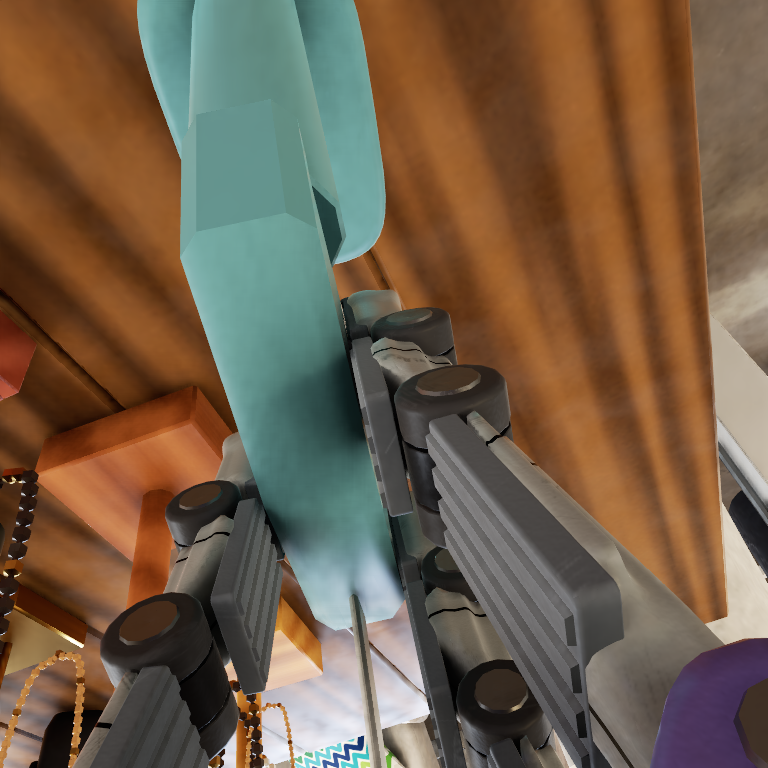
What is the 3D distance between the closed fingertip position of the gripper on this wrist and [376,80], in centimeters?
23.2

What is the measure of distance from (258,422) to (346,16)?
0.492 feet

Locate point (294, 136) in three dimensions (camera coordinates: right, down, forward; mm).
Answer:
(-16, -45, 116)

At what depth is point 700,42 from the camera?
1394mm

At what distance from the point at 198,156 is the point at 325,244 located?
2.9 cm

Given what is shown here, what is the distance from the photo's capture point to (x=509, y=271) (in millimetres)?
391

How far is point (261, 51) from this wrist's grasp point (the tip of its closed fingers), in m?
0.101

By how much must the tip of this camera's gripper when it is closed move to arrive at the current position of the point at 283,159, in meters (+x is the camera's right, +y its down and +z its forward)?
(-0.005, -0.061, -0.036)

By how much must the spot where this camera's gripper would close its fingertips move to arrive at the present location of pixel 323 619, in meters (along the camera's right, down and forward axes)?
(-0.002, 0.033, 0.009)

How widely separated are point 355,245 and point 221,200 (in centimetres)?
15.7

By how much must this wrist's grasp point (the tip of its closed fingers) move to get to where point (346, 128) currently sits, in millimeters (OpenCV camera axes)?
(-1, -112, 80)

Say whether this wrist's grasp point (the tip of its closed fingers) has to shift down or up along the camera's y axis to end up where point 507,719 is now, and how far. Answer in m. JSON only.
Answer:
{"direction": "down", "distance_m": 0.028}

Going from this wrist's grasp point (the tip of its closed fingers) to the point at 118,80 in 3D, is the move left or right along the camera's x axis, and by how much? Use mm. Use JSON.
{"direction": "left", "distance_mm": 106}

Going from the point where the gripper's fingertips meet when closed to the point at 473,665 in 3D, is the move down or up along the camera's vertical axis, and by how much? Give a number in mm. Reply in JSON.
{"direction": "down", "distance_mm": 26}

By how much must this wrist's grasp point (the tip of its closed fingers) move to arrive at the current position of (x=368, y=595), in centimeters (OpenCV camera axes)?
(0.9, 2.5, 0.2)

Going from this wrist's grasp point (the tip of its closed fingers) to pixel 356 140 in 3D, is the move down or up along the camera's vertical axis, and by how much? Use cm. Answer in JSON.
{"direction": "up", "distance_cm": 10.9}

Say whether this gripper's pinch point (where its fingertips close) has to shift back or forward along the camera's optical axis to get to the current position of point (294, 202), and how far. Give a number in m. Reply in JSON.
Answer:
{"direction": "back", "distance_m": 0.042}

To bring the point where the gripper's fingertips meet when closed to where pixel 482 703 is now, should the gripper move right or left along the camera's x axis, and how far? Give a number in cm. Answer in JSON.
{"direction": "right", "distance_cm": 2.8}

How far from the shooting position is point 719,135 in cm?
154.8

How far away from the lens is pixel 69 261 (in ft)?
1.125
